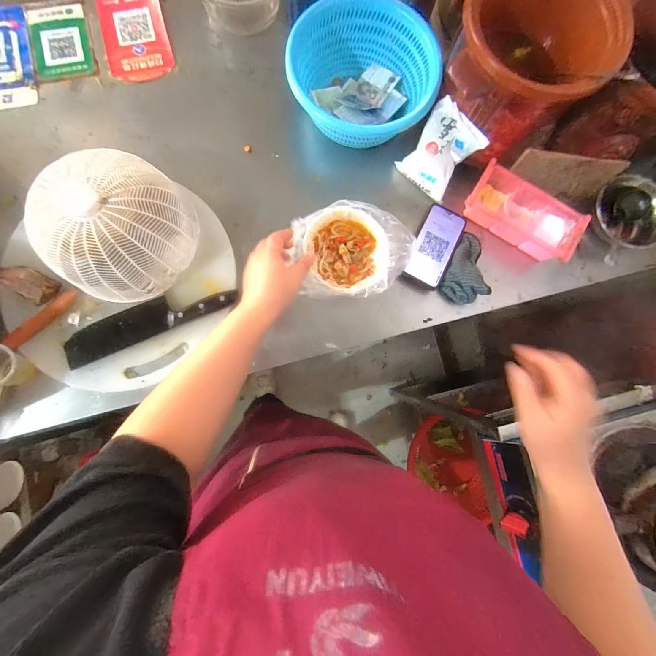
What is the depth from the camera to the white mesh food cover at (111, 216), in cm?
48.3
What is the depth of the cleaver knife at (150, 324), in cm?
52.0
